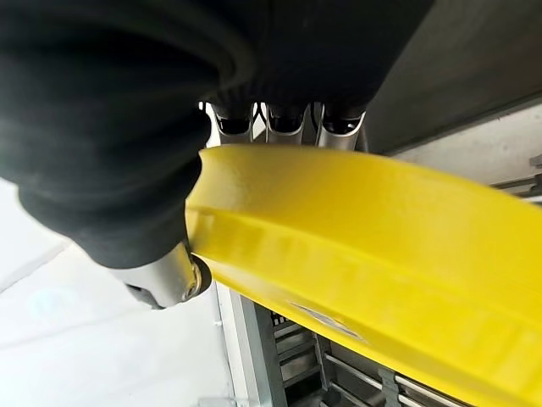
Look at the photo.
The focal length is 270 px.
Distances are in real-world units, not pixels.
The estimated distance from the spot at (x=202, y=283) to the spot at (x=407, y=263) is 8.2 centimeters.
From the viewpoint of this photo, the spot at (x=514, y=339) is 6.8 centimeters away.
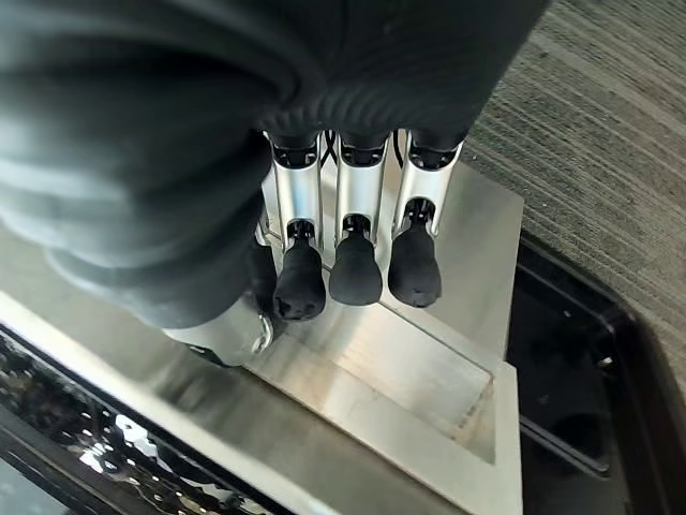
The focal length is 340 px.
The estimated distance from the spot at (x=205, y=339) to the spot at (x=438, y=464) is 8.7 centimeters.
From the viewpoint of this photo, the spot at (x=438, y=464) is 11.4 centimeters away.
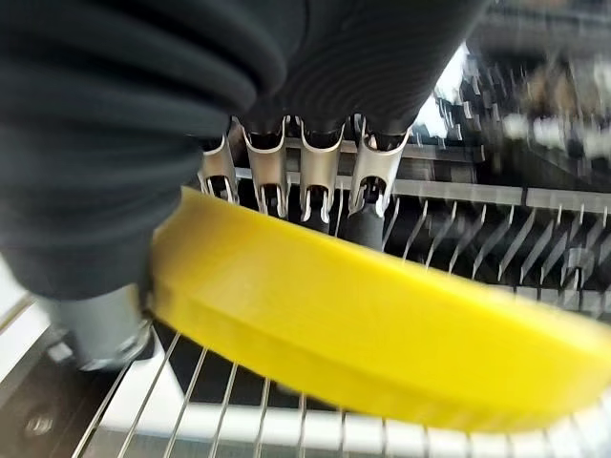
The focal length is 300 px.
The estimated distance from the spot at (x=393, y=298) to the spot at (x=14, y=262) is 9.3 centimeters.
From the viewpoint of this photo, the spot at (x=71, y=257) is 6.4 centimeters away.
